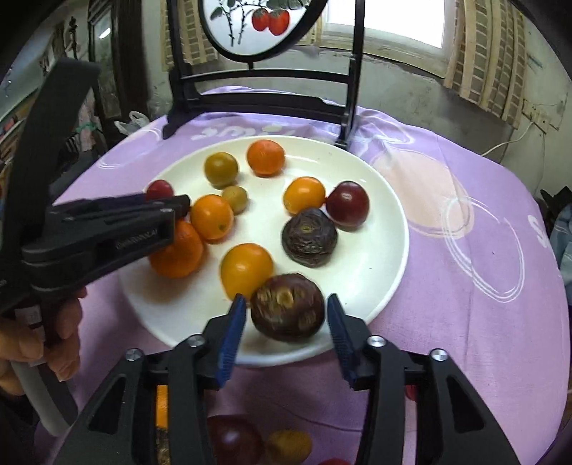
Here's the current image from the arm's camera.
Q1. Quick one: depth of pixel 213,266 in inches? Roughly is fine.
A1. About 7 inches

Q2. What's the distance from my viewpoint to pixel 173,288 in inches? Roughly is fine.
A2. About 6 inches

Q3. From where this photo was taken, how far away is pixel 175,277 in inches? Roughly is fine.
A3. About 6 inches

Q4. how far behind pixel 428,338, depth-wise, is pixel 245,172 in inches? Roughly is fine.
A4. About 4 inches

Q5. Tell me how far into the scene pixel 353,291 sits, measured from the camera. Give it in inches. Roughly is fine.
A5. About 6 inches

